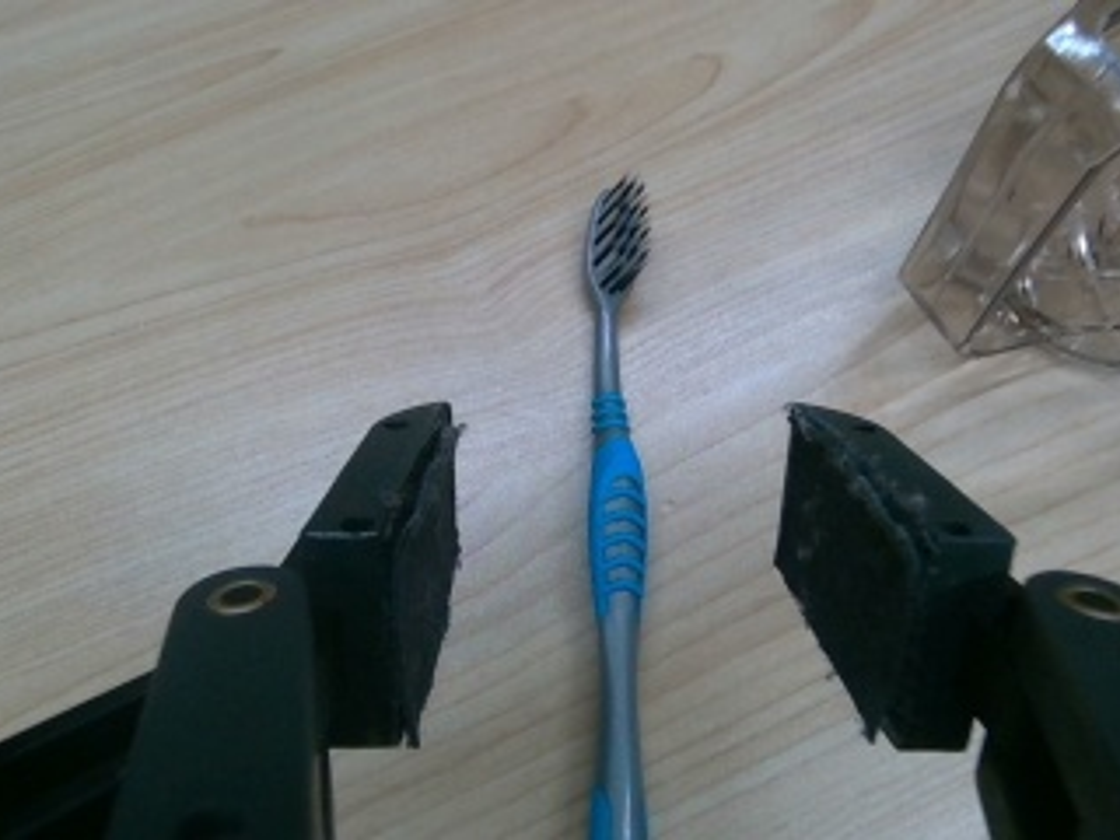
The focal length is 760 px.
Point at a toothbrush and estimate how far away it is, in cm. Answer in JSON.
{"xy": [617, 215], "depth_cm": 18.3}
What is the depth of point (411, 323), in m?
0.190
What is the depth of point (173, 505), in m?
0.175
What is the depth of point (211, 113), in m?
0.219
